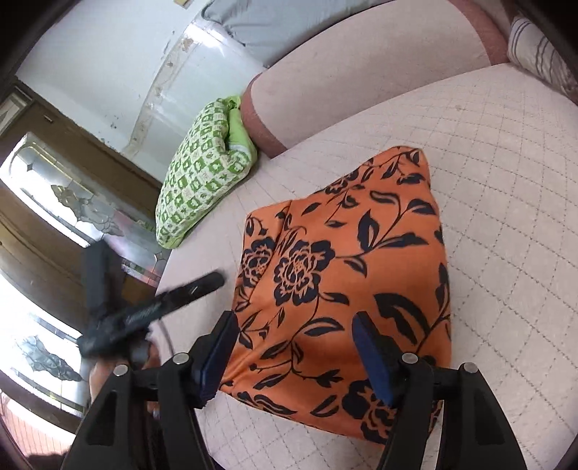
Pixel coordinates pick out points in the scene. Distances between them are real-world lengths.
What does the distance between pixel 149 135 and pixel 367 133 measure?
1.24 metres

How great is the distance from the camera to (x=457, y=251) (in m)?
0.16

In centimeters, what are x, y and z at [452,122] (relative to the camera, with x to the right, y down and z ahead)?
(24.9, -20.1, 23.1)

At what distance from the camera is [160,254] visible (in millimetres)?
1157

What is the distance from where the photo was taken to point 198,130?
624 mm

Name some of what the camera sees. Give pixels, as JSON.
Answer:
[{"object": "orange floral cloth", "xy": [346, 274]}]

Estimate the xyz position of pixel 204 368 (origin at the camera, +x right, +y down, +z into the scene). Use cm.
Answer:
(-3.2, 4.3, 7.1)

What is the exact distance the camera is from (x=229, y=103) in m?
0.70

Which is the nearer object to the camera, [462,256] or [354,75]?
[462,256]

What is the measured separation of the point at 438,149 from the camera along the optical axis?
23.3cm

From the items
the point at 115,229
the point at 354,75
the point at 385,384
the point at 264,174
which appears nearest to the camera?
the point at 385,384

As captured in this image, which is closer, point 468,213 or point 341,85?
point 468,213

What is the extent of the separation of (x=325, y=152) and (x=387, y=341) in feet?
1.38

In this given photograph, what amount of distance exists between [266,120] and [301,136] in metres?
0.12

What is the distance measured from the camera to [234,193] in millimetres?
644

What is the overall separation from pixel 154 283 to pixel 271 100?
1.12m

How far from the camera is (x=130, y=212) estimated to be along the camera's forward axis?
103.2 centimetres

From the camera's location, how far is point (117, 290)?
176mm
